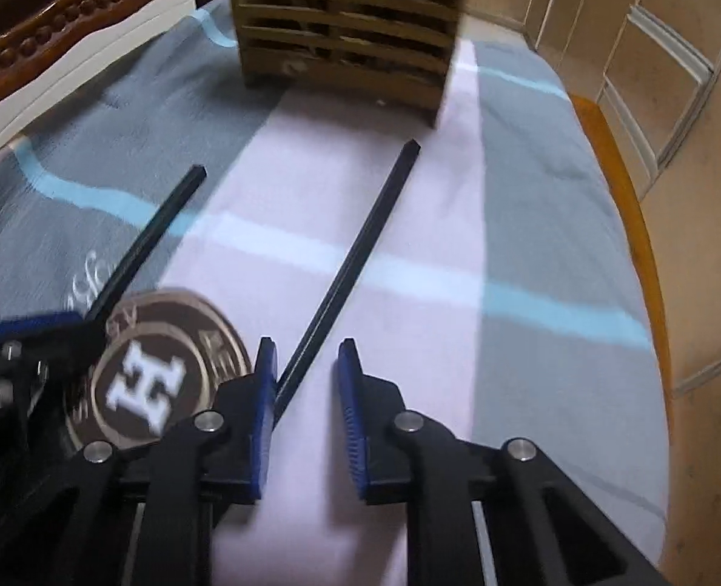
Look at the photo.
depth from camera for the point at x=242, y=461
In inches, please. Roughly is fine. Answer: 3 in
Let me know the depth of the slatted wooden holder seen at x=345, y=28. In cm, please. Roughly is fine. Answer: 17 cm
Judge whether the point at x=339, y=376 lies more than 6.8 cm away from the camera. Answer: Yes
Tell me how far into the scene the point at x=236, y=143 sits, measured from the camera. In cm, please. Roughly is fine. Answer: 19 cm
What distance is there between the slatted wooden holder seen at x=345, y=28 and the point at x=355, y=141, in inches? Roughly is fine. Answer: 3 in
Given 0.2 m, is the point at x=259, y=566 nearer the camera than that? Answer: Yes
